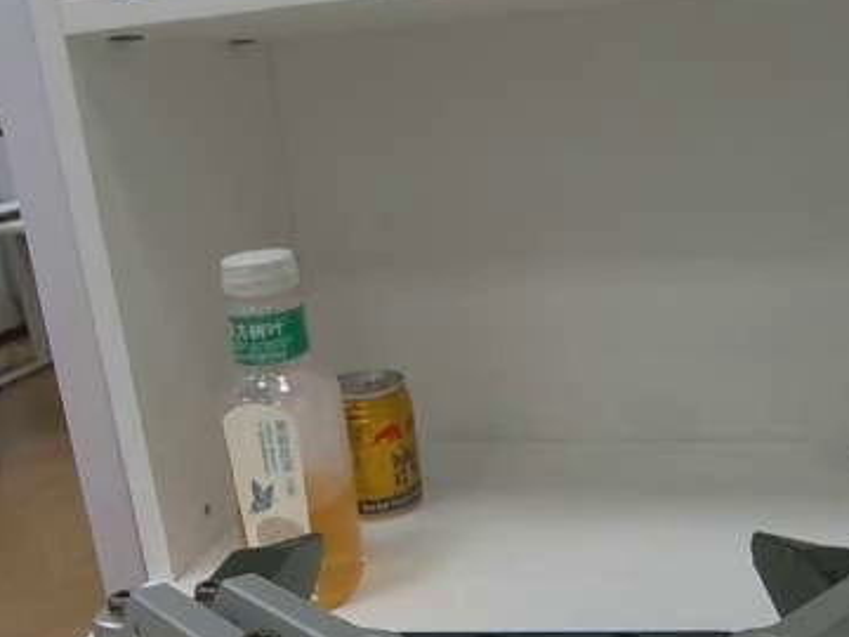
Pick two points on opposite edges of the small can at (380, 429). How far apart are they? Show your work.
True size ≈ 9.6 cm
Edge pixels: (372, 371), (393, 511)
Size in the image = √((393 − 372)² + (511 − 371)²) = 142 px
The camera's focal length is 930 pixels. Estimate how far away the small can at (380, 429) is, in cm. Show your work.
Distance from the camera = focal length × true size ÷ size in the image = 930 × 9.6 ÷ 142 = 62.9 cm
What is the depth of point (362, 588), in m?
0.548
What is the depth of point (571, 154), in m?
0.679
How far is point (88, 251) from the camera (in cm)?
51.7
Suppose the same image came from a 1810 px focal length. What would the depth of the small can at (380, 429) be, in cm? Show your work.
Distance from the camera = focal length × true size ÷ size in the image = 1810 × 9.6 ÷ 142 = 122.4 cm
